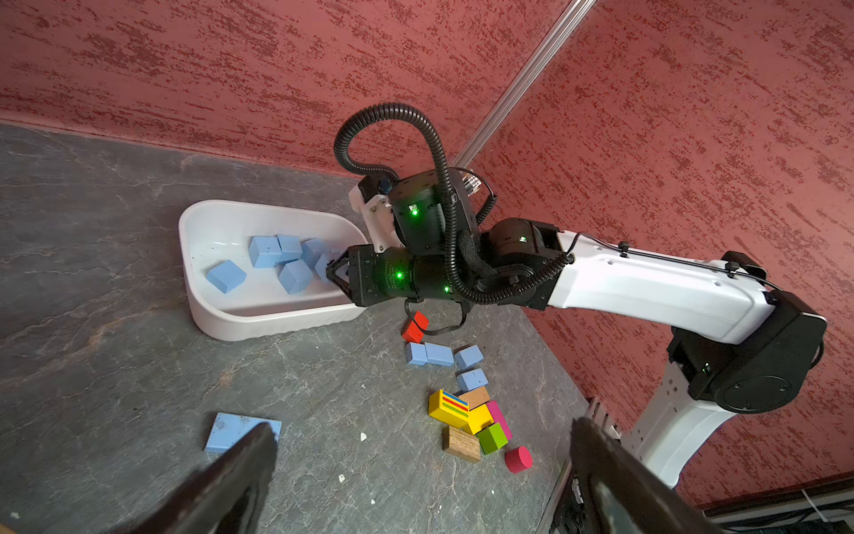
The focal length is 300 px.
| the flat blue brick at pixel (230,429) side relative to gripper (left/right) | Left |
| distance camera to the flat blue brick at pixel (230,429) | 28 centimeters |
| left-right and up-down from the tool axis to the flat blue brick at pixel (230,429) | Left by 18 centimeters and down by 17 centimeters |
